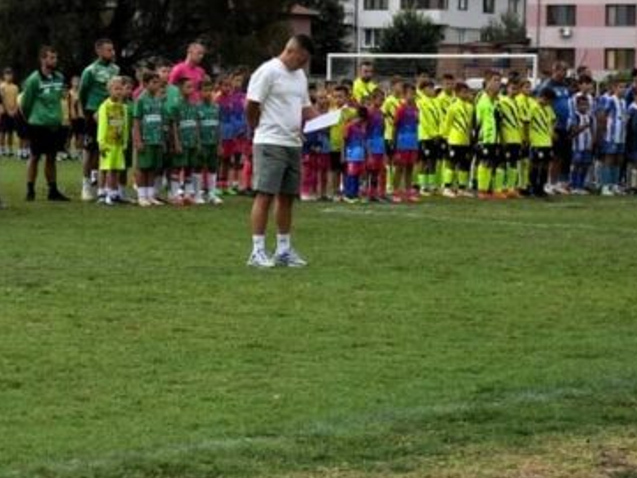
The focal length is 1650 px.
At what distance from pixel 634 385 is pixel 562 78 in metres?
20.0

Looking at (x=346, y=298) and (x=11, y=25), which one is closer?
(x=346, y=298)

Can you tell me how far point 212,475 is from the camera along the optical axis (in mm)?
7574

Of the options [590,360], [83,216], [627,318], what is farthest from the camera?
[83,216]

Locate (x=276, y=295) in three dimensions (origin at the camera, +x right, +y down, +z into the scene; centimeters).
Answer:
(-35, 46, 1346)

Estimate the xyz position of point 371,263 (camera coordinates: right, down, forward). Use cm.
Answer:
(51, 24, 1606)

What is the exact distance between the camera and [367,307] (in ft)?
42.3

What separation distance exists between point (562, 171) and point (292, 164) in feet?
51.0

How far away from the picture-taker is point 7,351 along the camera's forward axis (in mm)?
10461

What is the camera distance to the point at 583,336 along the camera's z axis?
11815 millimetres

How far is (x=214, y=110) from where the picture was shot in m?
24.1

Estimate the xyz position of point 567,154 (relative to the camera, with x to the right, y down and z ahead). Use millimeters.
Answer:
(4423, -1518, 29709)

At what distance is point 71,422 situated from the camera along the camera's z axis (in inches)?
335

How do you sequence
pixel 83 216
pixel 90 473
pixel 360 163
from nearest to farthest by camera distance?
pixel 90 473 → pixel 83 216 → pixel 360 163

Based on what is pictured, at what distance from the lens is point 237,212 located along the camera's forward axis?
22227mm

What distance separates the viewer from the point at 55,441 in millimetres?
8055

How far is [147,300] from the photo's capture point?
13.0 metres

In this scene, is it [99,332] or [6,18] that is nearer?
[99,332]

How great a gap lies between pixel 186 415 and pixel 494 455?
1652 millimetres

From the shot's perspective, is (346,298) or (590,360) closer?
(590,360)

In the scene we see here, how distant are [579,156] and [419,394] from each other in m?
20.4

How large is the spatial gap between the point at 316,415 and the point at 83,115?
1618 cm

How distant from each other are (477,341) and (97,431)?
3.81m
